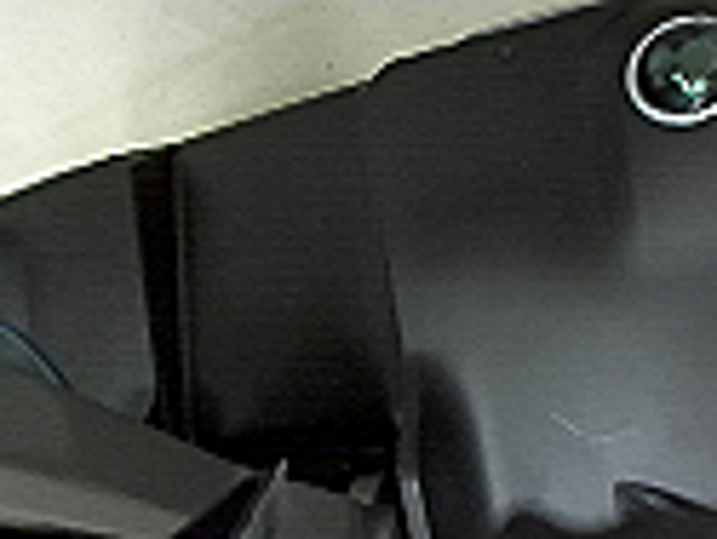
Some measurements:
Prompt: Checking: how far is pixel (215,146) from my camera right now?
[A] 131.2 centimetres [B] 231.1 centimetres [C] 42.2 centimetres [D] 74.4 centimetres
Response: C

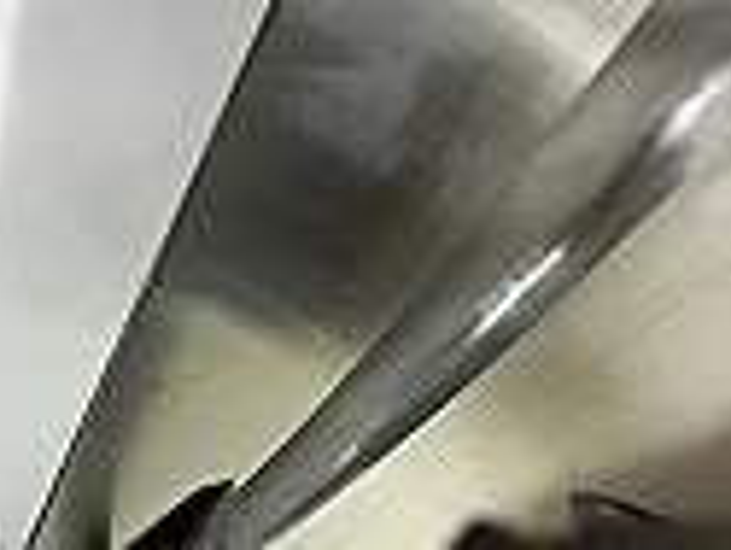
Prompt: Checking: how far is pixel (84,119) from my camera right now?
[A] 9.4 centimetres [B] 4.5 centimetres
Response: A

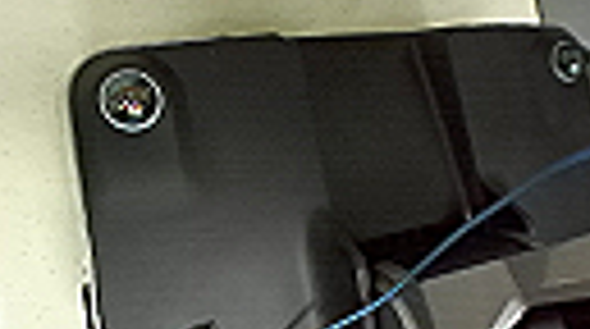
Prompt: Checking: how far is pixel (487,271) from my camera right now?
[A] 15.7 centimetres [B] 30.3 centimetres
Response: B

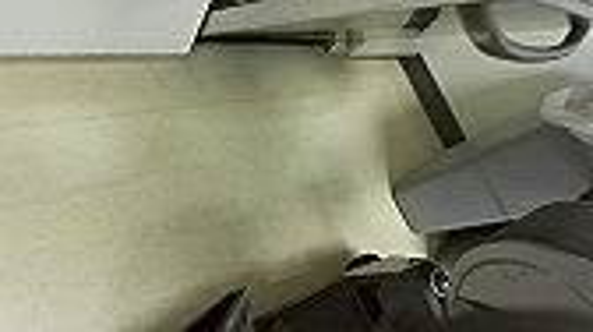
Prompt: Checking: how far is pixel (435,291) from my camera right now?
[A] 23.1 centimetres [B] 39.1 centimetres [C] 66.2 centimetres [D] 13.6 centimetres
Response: C

